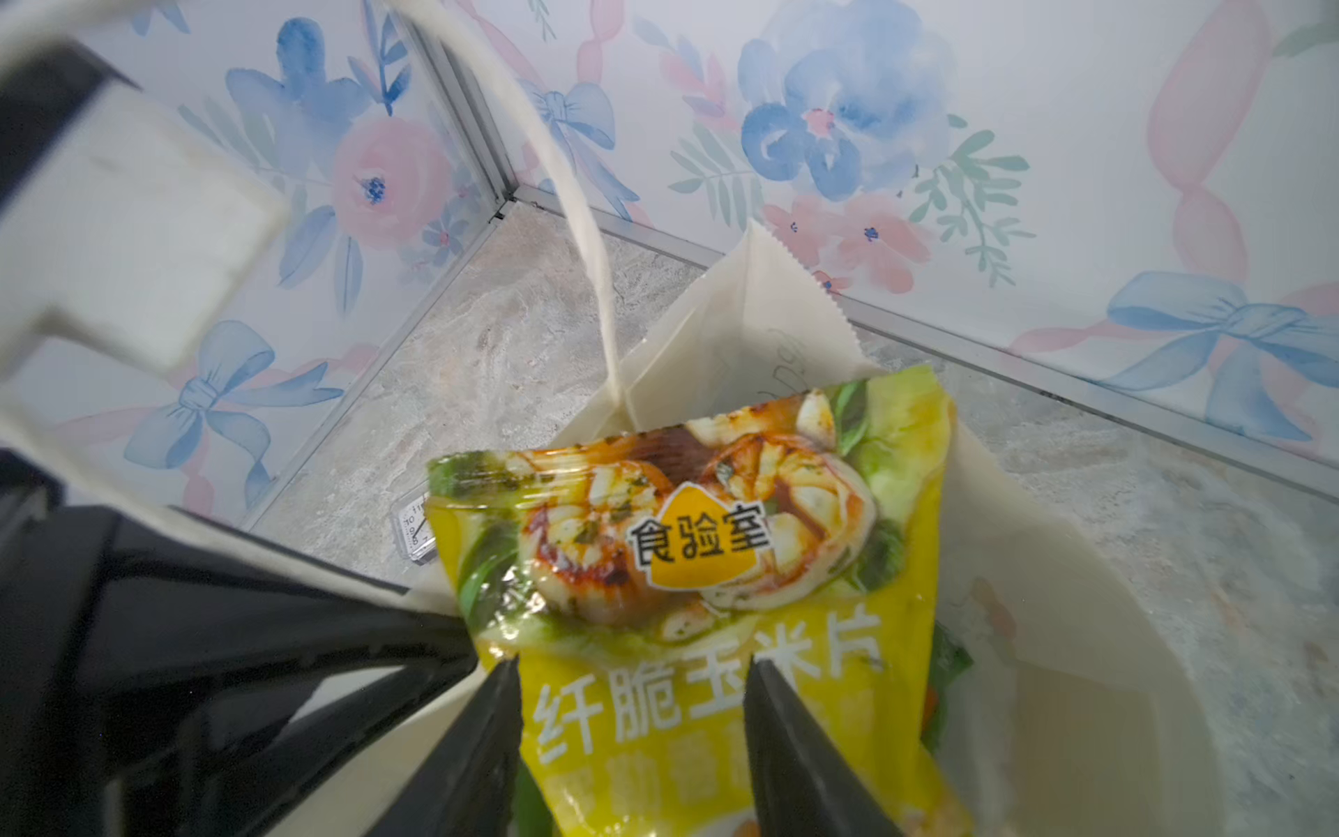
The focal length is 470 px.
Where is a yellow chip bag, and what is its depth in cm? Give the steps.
Pixel: (644, 559)
Endpoints: (466, 620), (934, 601)
Apparent size = sqrt((934 - 466)^2 + (620 - 601)^2) = 468 px
True size ≈ 11.6 cm
Distance from the camera = focal length * true size / apparent size = 470 * 11.6 / 468 = 11.6 cm
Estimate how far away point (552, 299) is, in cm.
50.9
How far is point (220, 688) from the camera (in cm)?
8.4
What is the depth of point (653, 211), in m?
0.53
